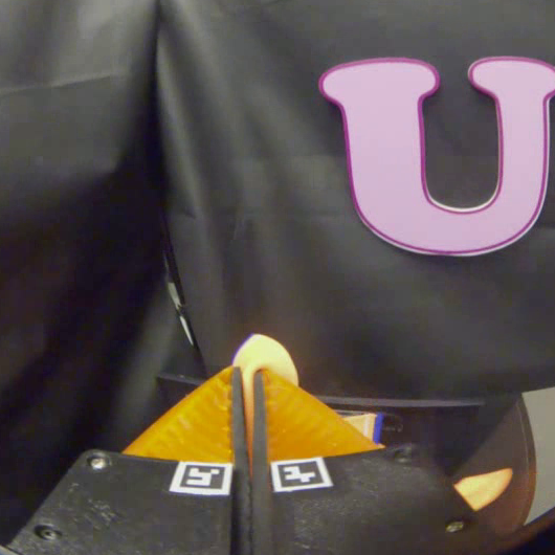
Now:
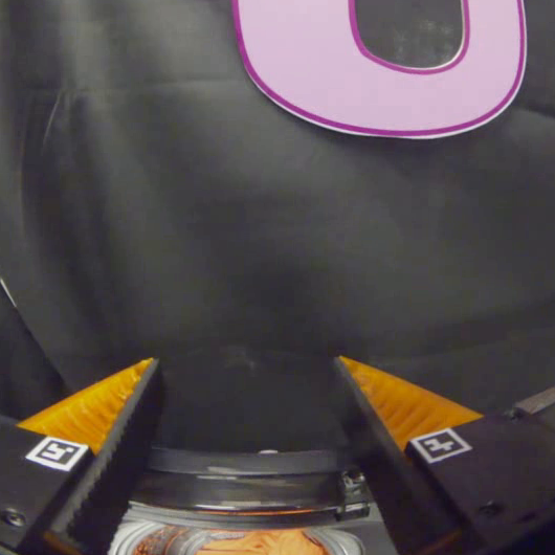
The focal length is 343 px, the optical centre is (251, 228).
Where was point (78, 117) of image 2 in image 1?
[249, 234]
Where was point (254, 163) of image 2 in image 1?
[359, 269]
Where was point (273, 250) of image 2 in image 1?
[367, 323]
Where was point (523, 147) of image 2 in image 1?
[544, 253]
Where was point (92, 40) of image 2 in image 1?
[257, 182]
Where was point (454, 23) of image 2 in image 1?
[493, 169]
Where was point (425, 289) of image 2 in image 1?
[468, 354]
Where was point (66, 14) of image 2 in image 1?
[238, 161]
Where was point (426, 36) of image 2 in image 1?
[475, 176]
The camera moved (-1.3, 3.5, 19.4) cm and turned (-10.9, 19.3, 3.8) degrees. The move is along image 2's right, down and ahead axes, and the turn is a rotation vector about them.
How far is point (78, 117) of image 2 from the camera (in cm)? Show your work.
Match in image 1: (249, 234)
Lens distortion: too large to triangulate
Depth ≈ 26.8 cm
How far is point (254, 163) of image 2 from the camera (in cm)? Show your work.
Match in image 1: (359, 269)
Lens distortion: too large to triangulate
Depth ≈ 30.1 cm
